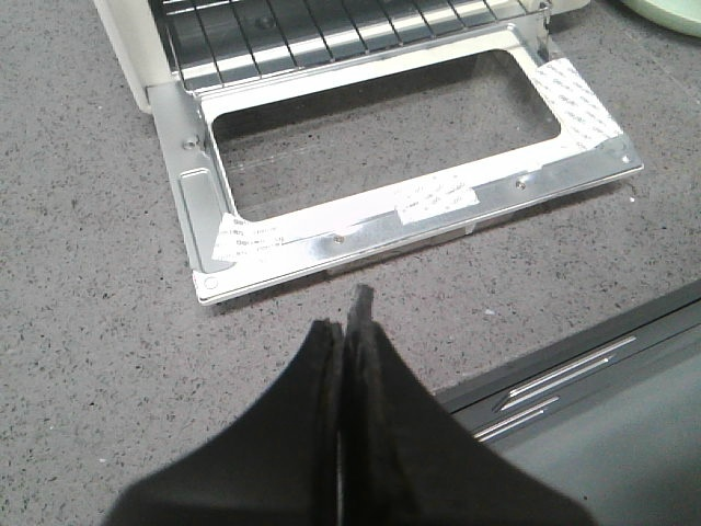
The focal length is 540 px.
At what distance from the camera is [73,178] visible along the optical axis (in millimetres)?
369

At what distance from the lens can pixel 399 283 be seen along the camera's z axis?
0.333 m

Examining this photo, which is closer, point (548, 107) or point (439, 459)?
point (439, 459)

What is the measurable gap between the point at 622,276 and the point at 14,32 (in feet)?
1.636

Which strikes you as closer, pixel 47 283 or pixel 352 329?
pixel 352 329

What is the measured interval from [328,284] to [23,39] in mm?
334

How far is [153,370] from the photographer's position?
11.87 inches

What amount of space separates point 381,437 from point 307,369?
0.026 m

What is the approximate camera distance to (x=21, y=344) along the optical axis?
0.308 meters

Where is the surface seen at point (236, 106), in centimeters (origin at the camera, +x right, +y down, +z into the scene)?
(-7.6, -8.7, 35.6)

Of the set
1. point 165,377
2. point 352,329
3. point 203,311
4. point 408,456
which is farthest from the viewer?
point 203,311

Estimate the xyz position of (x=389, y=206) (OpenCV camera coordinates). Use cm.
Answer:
(2.3, -1.9, 32.0)

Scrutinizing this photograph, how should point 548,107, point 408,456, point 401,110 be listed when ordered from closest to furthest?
point 408,456, point 548,107, point 401,110

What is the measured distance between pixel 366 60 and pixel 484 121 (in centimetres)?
10.0

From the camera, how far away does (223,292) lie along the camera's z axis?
0.290 metres

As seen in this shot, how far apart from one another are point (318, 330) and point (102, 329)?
239 mm

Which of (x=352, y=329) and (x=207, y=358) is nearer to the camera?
(x=352, y=329)

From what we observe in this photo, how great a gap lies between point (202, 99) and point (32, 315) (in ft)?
0.547

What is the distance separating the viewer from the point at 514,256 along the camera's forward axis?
13.56 inches

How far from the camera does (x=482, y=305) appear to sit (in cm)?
32.6

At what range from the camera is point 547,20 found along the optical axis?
0.403 metres

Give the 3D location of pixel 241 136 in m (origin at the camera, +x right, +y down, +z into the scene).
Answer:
(-0.080, -0.074, 0.391)

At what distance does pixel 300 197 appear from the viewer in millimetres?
364
